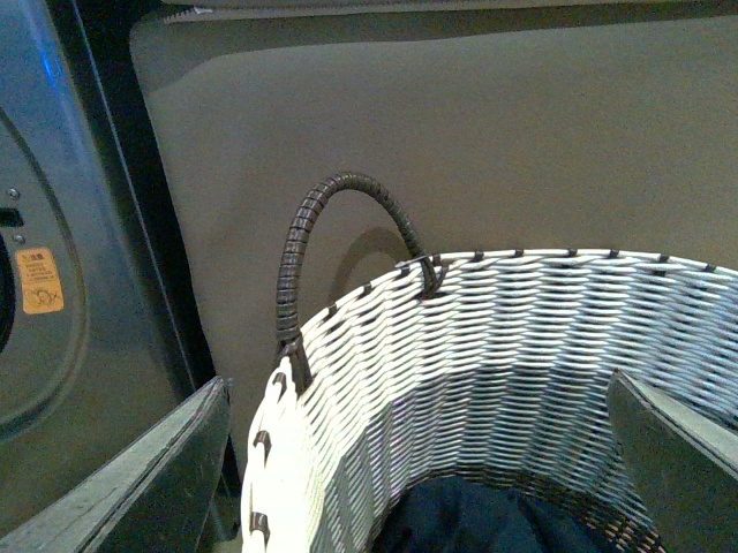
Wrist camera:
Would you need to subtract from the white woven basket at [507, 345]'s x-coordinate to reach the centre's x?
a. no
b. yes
b.
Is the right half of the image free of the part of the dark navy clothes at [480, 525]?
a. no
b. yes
a.
